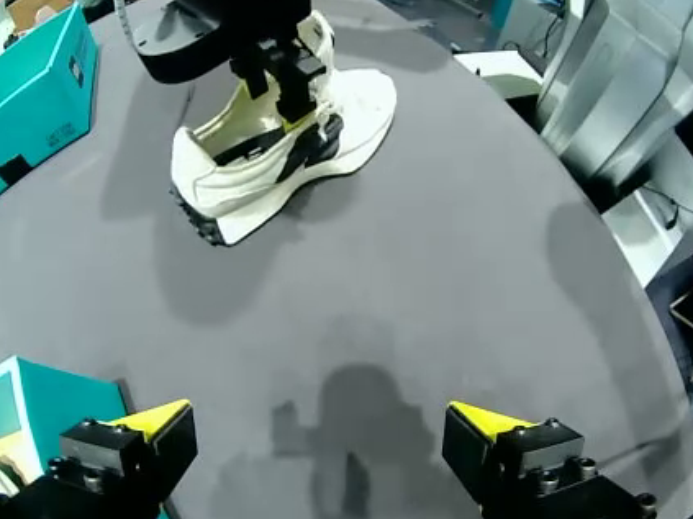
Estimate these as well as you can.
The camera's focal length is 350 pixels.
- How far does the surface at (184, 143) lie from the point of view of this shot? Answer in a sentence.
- From the look of it, the surface at (184, 143) is 24.9 cm from the camera.
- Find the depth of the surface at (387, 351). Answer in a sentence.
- In this image, the depth of the surface at (387, 351) is roughly 30.3 cm.
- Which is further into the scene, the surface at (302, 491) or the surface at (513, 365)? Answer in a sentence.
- Given the surface at (302, 491) and the surface at (513, 365), the farther one from the lens is the surface at (513, 365).
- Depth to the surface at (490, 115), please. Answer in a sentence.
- The surface at (490, 115) appears at a camera distance of 45.2 cm.
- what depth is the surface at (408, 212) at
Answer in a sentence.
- Along the camera's viewing axis, the surface at (408, 212) is 36.8 cm out.
